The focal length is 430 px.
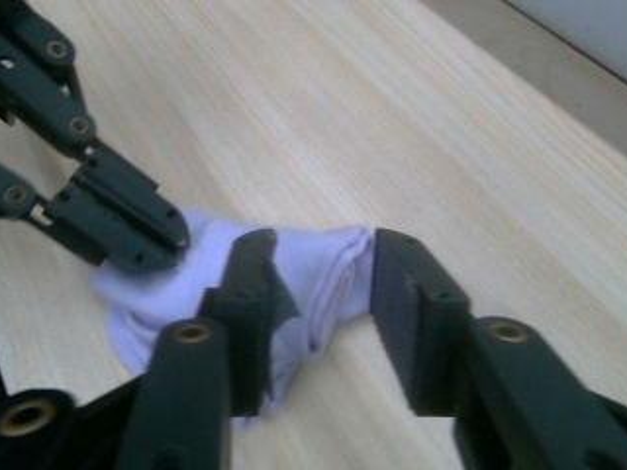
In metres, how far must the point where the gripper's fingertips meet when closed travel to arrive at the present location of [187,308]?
0.039

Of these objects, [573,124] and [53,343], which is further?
[573,124]

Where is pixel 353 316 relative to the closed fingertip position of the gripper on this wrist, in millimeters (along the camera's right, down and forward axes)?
(13, 20, 36)

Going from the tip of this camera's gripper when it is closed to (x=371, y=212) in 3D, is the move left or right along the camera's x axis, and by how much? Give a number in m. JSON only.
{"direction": "right", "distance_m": 0.022}

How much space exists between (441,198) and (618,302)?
0.228 ft

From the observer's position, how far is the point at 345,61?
203 millimetres

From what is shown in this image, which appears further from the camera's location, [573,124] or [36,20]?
[573,124]

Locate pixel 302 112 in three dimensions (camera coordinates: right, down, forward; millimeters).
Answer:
(-5, -55, 192)

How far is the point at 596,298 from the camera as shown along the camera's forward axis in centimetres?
15.6

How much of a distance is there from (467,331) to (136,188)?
0.327 feet

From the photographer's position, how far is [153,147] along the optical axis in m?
0.186

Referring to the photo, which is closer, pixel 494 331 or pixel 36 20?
pixel 494 331

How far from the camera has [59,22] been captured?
21.9cm

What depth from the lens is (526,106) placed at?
0.624ft

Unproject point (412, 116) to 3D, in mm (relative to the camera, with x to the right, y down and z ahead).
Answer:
(43, -52, 190)

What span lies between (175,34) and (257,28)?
0.140 feet

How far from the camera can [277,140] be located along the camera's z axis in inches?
7.33

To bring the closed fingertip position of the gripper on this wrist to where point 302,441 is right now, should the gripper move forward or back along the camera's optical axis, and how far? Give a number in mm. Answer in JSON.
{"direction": "forward", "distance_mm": 26}

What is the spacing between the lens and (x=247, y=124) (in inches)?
7.49

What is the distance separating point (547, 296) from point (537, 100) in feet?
0.290

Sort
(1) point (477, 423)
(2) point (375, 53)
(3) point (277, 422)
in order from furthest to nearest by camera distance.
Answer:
(2) point (375, 53), (3) point (277, 422), (1) point (477, 423)

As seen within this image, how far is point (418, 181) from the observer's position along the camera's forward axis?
0.177m

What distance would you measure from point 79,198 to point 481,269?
5.38 inches

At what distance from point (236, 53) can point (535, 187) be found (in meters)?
0.148

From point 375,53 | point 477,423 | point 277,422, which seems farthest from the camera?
point 375,53

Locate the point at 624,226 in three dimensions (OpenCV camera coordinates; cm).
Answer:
(11.6, -0.3, 16.7)

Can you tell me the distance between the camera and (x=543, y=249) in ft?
0.538
